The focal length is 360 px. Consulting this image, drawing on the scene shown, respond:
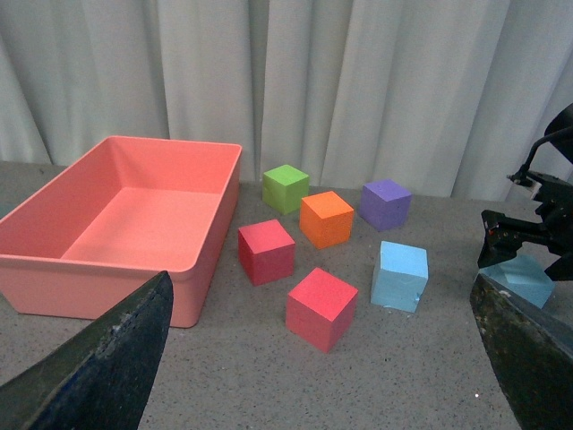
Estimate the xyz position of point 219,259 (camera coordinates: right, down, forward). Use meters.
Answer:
(-0.098, 0.058, 0.530)

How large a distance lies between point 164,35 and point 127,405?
0.644 metres

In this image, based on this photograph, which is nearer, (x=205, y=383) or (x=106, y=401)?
(x=106, y=401)

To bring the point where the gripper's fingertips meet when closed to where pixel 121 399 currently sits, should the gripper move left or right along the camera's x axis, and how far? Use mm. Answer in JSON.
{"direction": "left", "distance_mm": 45}

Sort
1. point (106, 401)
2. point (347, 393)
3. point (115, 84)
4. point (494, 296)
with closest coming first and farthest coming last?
point (106, 401) < point (494, 296) < point (347, 393) < point (115, 84)

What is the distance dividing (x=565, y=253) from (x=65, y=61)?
32.65 inches

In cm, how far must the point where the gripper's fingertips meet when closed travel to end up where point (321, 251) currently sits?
46.0

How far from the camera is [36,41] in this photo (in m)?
0.637

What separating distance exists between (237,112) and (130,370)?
62.5 centimetres

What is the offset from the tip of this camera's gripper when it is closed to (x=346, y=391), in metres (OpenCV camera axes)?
(0.053, 0.158, 0.266)

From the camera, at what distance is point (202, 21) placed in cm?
57.5

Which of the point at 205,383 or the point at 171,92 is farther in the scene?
the point at 171,92

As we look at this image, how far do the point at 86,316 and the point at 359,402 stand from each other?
1.059 feet

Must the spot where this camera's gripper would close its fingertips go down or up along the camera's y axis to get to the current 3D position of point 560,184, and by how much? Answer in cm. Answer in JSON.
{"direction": "up", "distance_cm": 5.6}

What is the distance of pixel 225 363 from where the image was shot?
1.271ft

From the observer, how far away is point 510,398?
0.085m

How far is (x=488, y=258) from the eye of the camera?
445mm

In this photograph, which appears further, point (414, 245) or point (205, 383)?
point (414, 245)

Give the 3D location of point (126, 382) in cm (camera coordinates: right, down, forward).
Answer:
(-3.4, 3.5, 7.6)

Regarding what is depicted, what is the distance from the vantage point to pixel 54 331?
40.8cm

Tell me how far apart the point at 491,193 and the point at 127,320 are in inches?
30.66

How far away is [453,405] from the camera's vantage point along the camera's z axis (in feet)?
1.186

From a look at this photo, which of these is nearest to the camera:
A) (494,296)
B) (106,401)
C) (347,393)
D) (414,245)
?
(106,401)

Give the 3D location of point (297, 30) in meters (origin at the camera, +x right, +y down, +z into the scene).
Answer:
(0.019, -0.302, 0.566)

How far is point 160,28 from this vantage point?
0.587 metres

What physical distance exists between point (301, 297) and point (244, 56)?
427mm

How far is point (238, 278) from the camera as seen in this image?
1.638ft
